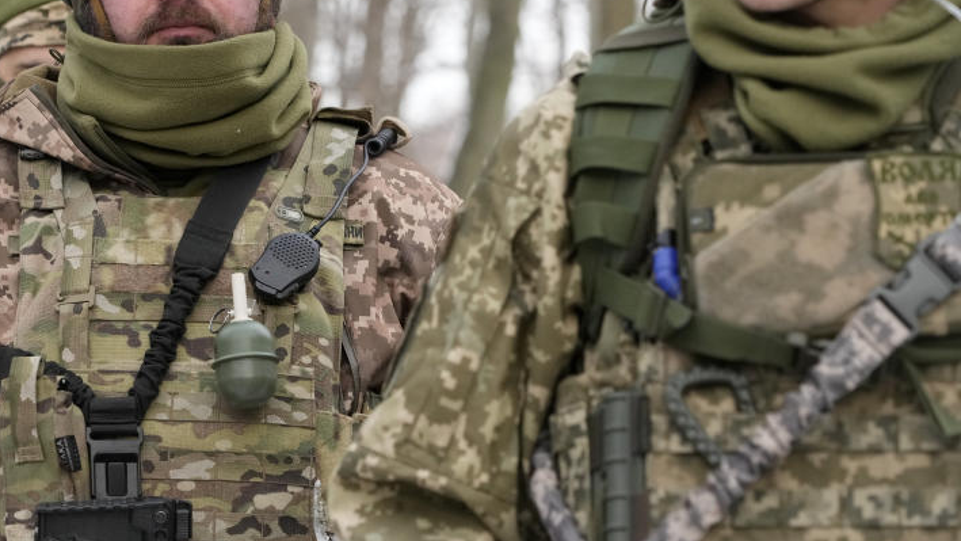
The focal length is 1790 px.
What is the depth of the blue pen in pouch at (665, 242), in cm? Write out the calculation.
Opposite edges: (663, 169), (674, 300)
Real size ≈ 20.4 cm
Size in the image = sqrt((674 - 663)^2 + (300 - 169)^2) = 131 px
Depth = focal length * real size / size in the image = 1790 * 20.4 / 131 = 278.7 cm
